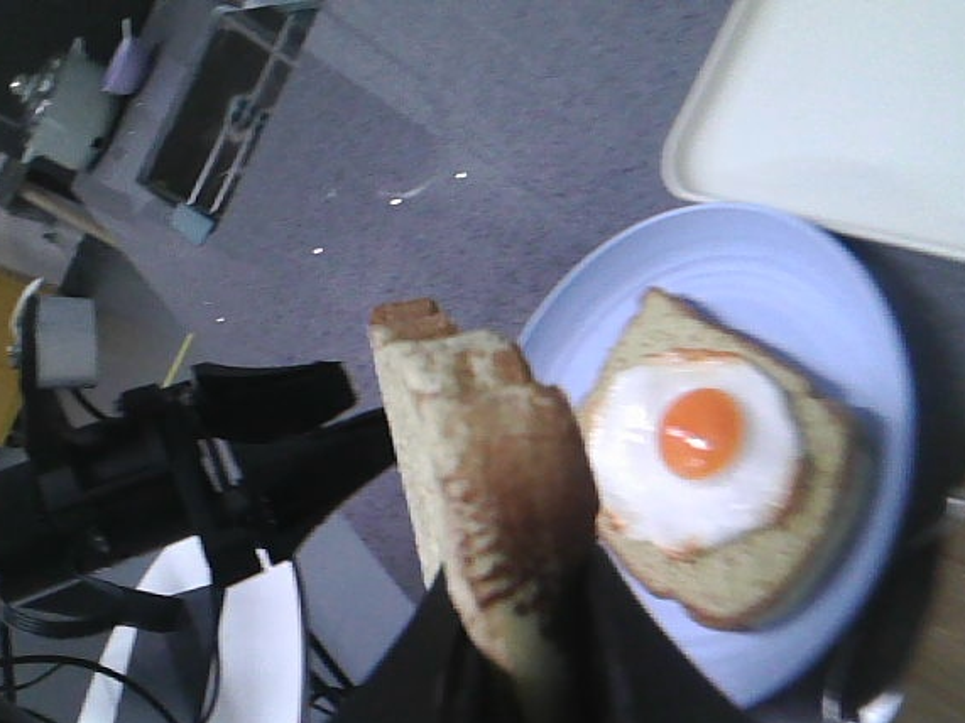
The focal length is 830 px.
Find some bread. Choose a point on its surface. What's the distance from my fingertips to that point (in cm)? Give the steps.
Where the fingertips would meet: at (533, 614), depth ≈ 11.7 cm
Bread: at (496, 477), depth ≈ 8.2 cm
Forward = object depth - fingertip depth = 8.2 - 11.7 = -3.5 cm
Right of the fingertips ≈ -0.5 cm
Down from the fingertips ≈ -2.3 cm
Total distance = √(forward² + right² + down²) = √((-3.5)² + (-0.5)² + (-2.3)²) = 4.2 cm
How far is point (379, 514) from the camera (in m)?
0.52
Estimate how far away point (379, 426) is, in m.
0.37
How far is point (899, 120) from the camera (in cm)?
35.2
